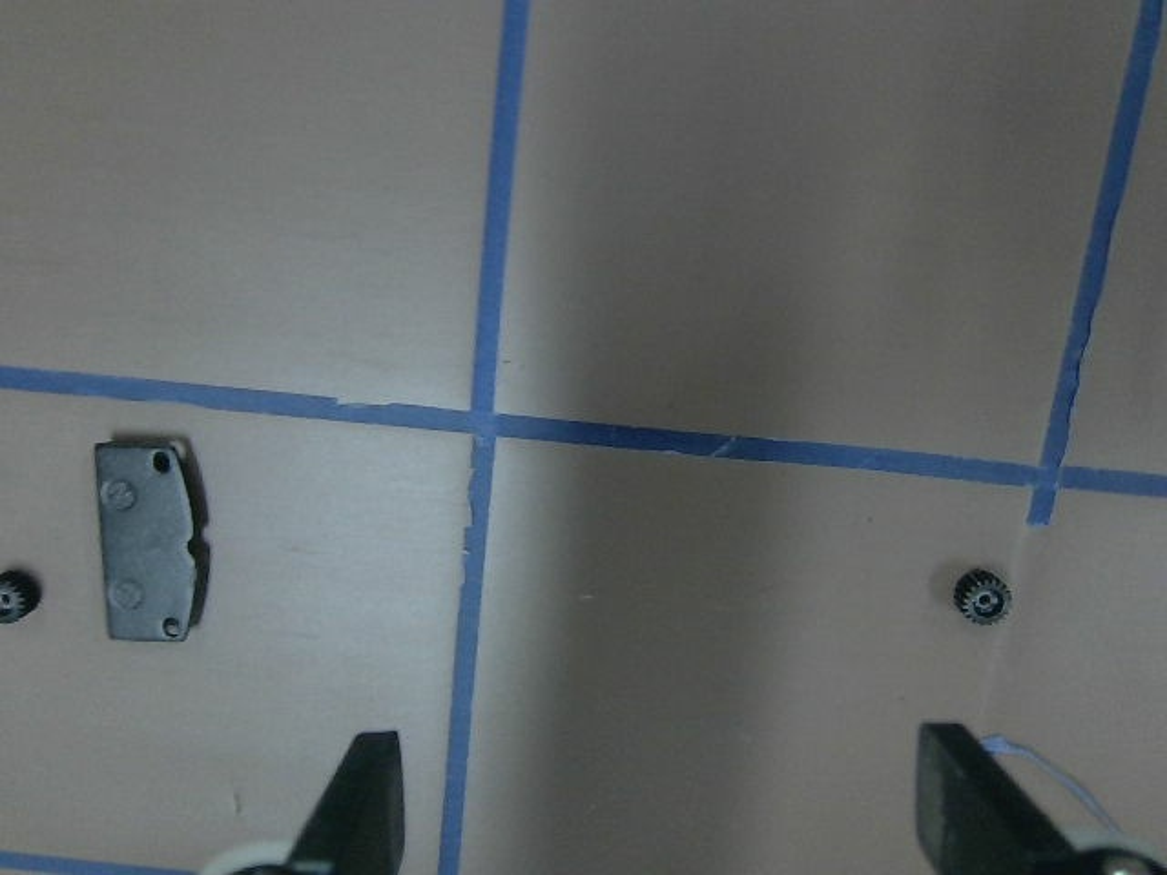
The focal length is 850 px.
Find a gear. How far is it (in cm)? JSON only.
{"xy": [981, 597], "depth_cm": 36.9}
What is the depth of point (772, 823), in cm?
39.8
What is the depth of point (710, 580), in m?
0.37
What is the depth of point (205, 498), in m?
0.37
